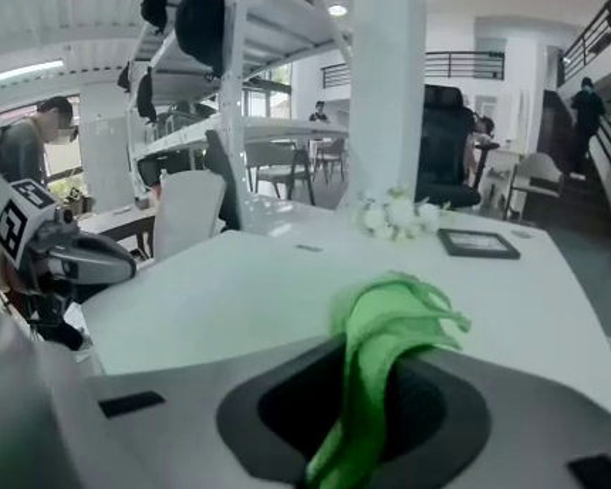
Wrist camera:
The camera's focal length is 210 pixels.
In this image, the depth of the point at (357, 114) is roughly 26.4 inches.
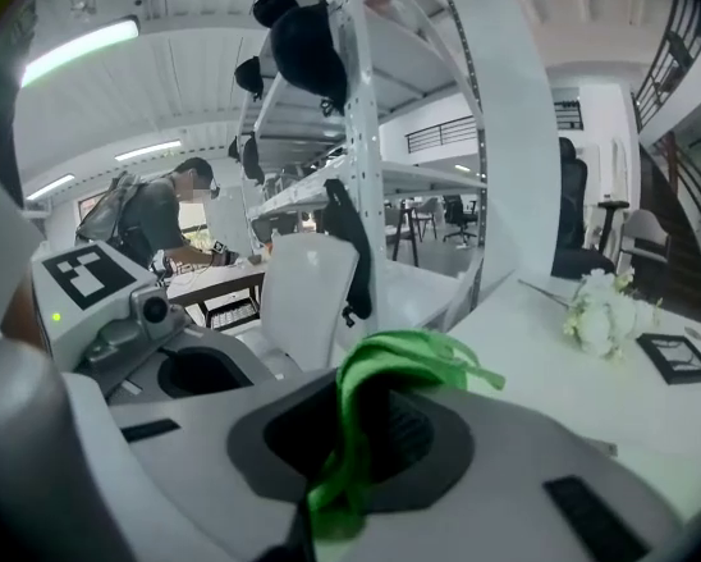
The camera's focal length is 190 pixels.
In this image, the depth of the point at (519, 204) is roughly 15.7 inches.
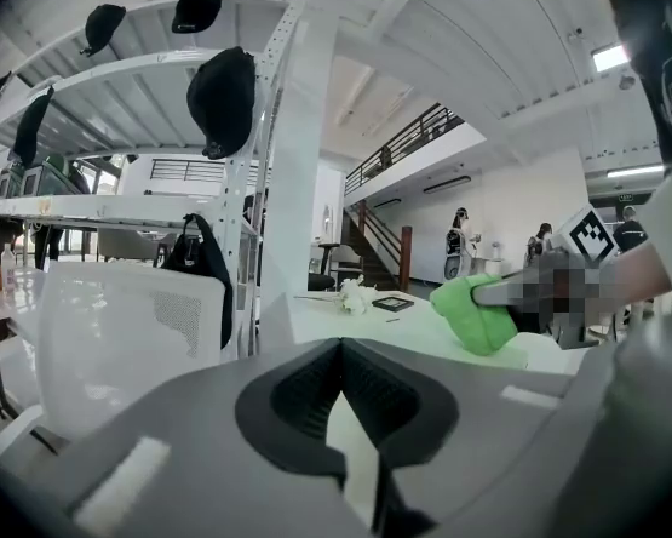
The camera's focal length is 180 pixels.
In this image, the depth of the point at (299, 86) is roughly 27.1 inches.
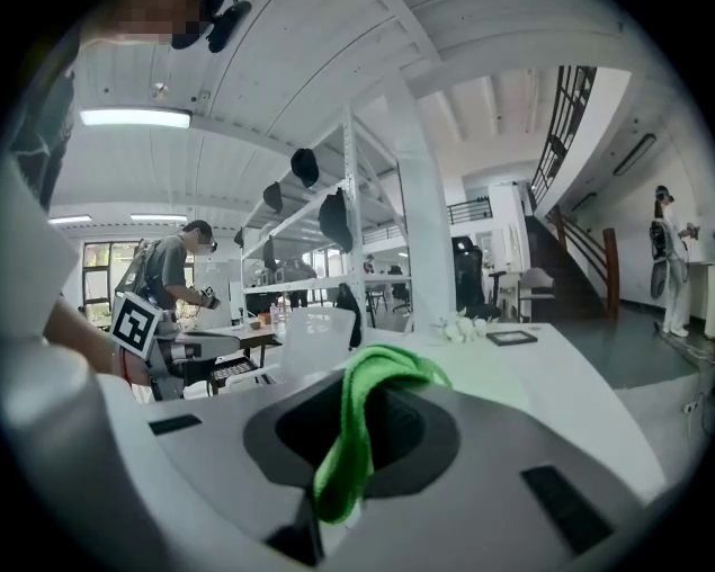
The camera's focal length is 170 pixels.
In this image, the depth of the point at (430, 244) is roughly 34.8 inches.
